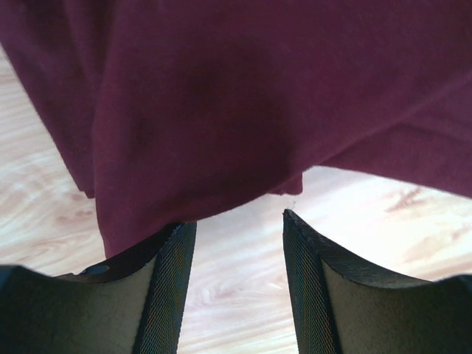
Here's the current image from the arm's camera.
<question>Tell me how far into the scene the maroon cloth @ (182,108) sits, measured from the camera. [centimetres] Just the number.</question>
<answer>13.7</answer>
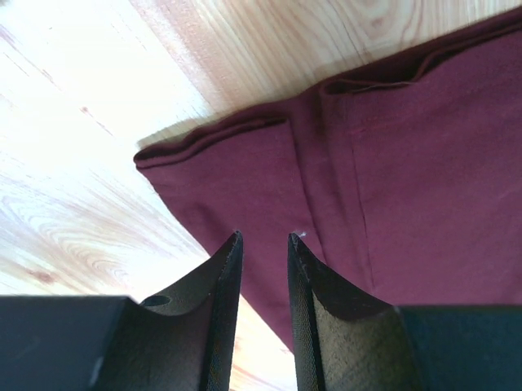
<question>Tell me how far into the scene the maroon cloth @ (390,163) sits, measured from the camera. [centimetres] Just the number.</question>
<answer>16.5</answer>
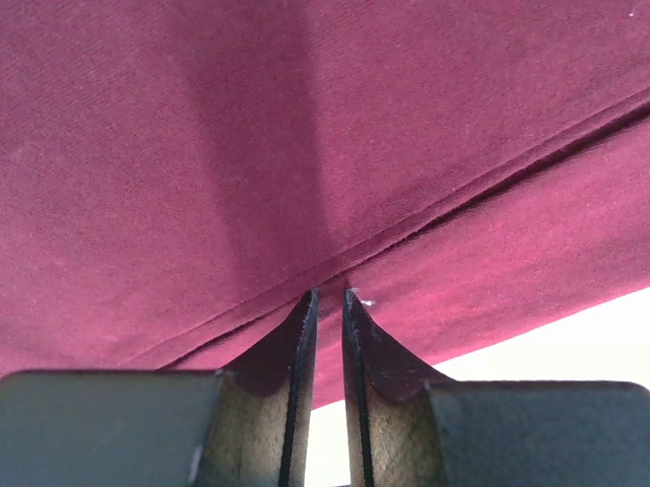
<question>Tell me how far into the scene the maroon cloth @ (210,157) sits, measured from the camera. [centimetres] Just the number.</question>
<answer>10.0</answer>
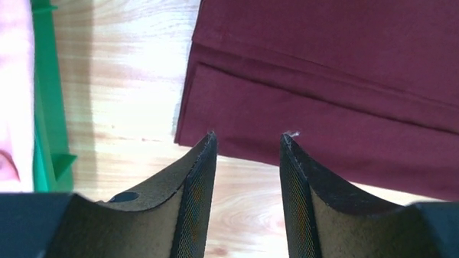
<question>Tell me how far into the scene the maroon cloth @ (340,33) sits, measured from the camera. [centimetres] Just the number.</question>
<answer>23.3</answer>
